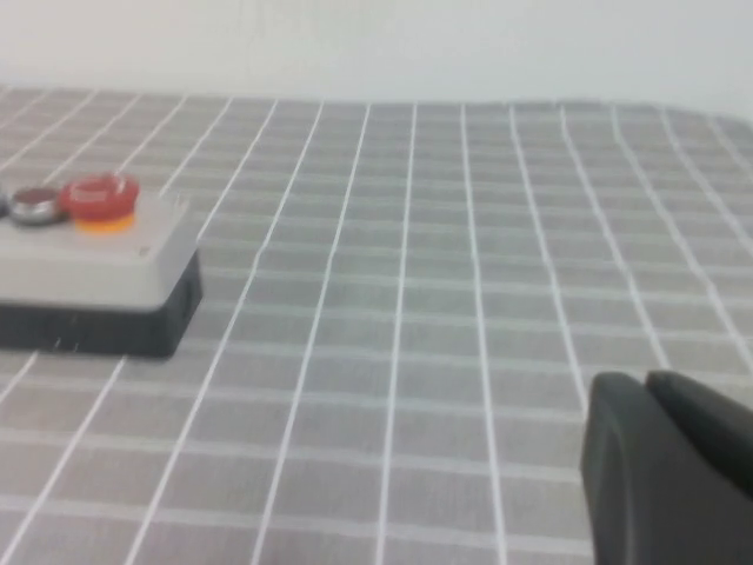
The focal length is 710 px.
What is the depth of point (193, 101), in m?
0.725
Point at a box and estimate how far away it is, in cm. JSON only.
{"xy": [100, 265], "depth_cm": 33.7}
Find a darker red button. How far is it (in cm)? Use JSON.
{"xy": [35, 206], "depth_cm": 34.7}
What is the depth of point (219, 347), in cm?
38.5
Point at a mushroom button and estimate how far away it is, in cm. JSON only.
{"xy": [101, 198], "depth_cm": 34.4}
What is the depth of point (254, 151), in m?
0.620
